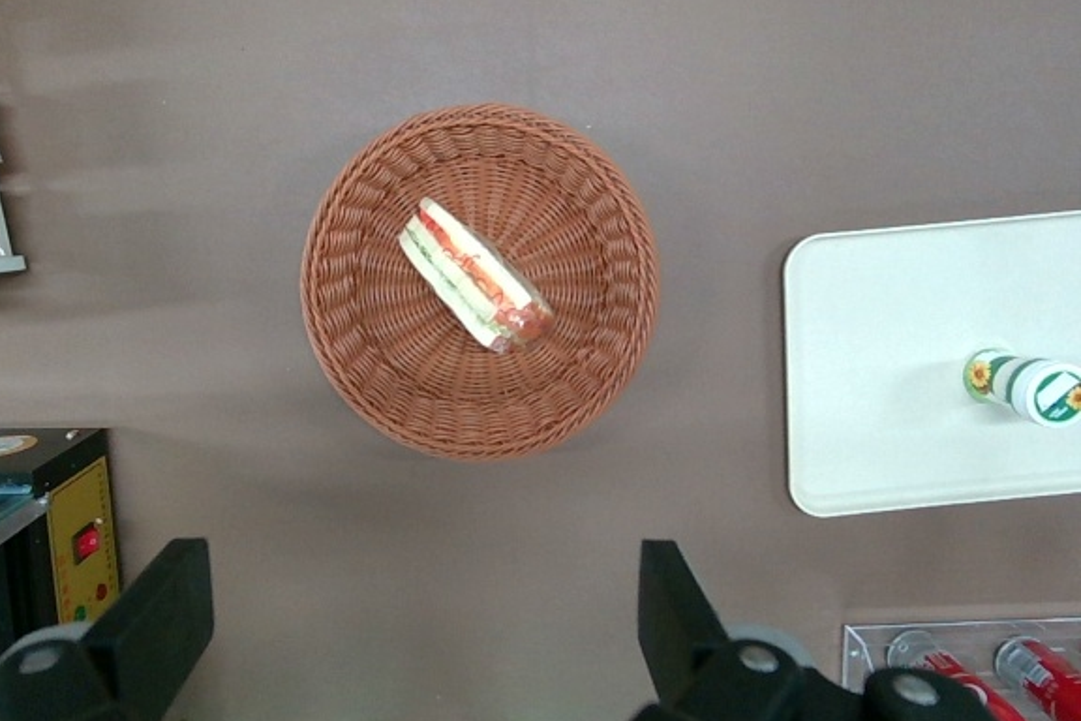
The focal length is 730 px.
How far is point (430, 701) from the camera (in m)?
0.687
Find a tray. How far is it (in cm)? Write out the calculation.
Location: (875, 367)
Opposite edges: (923, 226), (948, 503)
Size in the image = sqrt((948 - 923)^2 + (503 - 226)^2) = 278 px
Physical size ≈ 25.7 cm
Depth = focal length * physical size / size in the image = 730 * 25.7 / 278 = 67.5 cm
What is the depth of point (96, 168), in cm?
61.2
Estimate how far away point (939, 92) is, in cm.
61.8
